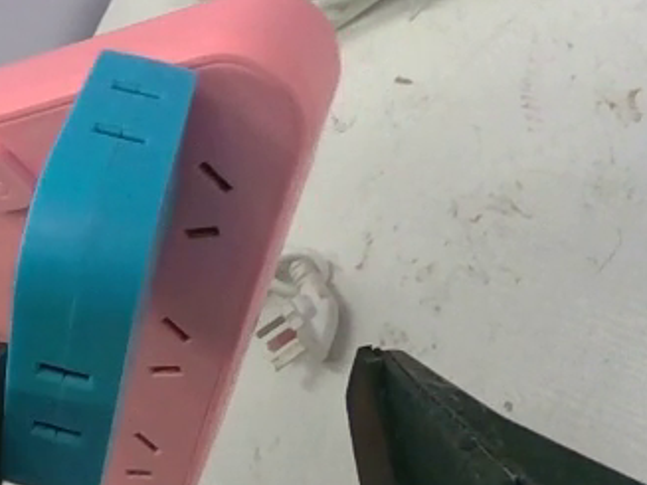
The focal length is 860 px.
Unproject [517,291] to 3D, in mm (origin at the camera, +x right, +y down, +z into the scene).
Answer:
(76, 20, 360)

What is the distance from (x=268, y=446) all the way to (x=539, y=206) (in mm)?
168

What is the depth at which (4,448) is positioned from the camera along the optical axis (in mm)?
123

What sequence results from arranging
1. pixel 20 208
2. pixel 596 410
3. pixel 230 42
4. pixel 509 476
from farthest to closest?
pixel 596 410, pixel 20 208, pixel 230 42, pixel 509 476

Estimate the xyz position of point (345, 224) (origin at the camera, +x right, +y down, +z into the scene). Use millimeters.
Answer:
(9, -9, 440)

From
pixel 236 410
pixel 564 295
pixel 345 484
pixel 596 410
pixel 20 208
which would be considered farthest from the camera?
pixel 236 410

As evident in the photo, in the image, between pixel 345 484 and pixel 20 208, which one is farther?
pixel 345 484

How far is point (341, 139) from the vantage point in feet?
1.538

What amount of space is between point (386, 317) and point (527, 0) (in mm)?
161

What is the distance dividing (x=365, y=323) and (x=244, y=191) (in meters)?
0.254

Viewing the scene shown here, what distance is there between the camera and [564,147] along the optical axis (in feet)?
1.219

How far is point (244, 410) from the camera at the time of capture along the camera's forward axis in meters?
0.437

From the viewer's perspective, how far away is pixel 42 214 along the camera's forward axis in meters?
0.108

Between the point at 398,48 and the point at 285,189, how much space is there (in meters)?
0.322

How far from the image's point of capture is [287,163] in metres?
0.156

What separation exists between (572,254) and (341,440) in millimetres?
127

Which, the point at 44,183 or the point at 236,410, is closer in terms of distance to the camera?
the point at 44,183

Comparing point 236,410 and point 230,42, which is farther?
point 236,410

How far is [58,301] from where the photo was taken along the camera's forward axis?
10.9 cm

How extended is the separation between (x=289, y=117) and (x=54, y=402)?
2.52 inches

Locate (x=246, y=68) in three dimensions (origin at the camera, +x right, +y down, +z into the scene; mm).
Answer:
(-13, -30, 146)

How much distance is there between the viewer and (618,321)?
327 millimetres

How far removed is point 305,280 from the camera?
0.418m
